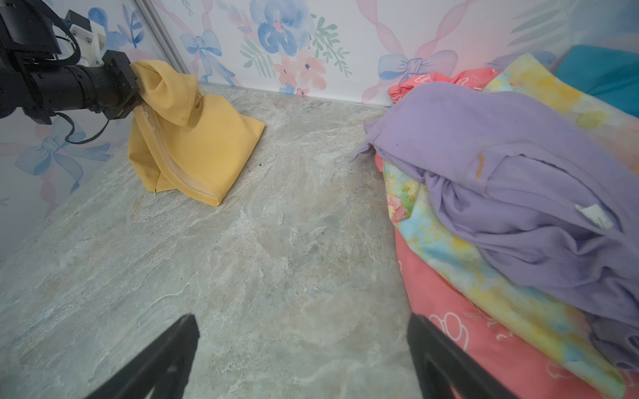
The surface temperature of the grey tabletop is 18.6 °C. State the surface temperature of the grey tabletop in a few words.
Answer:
18.6 °C
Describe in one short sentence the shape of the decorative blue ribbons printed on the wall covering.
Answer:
They are shaped like tied bows with loops and trailing tails.
Determine whether the coral-pink printed cloth @ x=467, y=328 or the point at x=105, y=153 is closer to the camera.
Answer:
The coral-pink printed cloth @ x=467, y=328
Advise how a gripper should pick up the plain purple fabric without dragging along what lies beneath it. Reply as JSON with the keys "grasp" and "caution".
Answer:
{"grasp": "pinch a raised fold of the top layer and lift slowly straight up", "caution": "avoid closing on the layers underneath"}
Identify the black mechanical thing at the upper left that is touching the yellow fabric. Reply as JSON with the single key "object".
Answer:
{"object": "robot arm with a gripper"}
